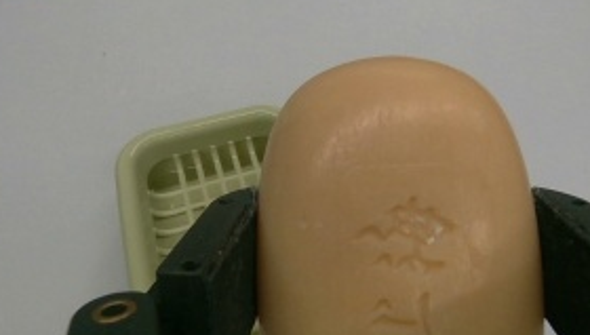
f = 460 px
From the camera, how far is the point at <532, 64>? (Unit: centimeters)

28.3 cm

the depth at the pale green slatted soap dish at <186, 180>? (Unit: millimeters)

225 mm

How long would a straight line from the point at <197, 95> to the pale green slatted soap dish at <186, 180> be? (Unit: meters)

0.068 m

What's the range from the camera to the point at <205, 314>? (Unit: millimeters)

69 mm

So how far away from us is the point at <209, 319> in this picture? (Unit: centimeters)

6.9 cm

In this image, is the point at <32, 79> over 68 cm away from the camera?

No

